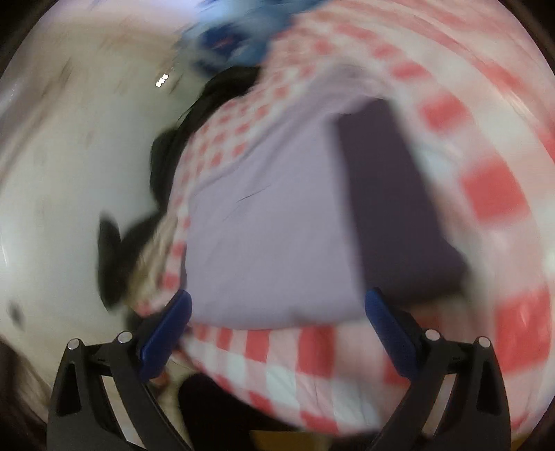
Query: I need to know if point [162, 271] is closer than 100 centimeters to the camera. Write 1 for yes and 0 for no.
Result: 1
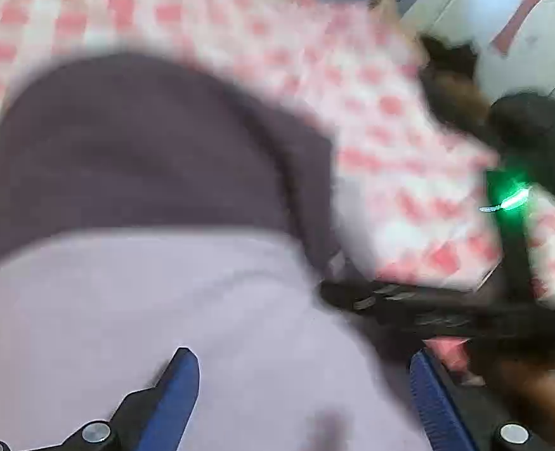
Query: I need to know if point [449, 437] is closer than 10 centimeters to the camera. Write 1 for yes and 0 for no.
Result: 1
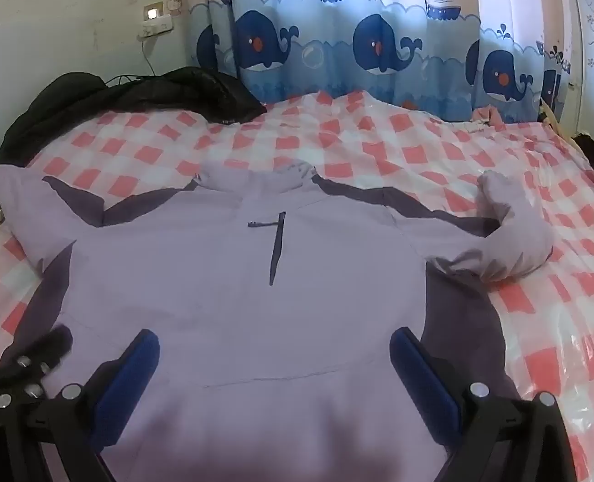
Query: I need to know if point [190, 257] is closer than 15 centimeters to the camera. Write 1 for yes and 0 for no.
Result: 0
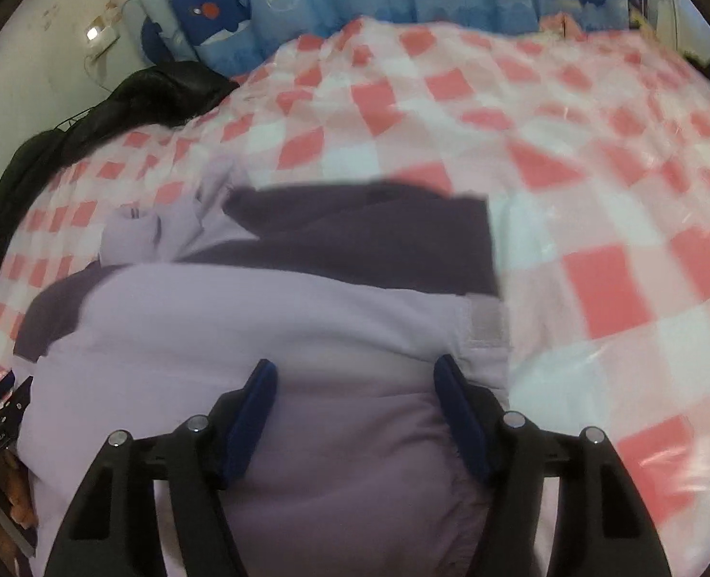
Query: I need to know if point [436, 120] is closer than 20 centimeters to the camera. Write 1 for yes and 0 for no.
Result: 0
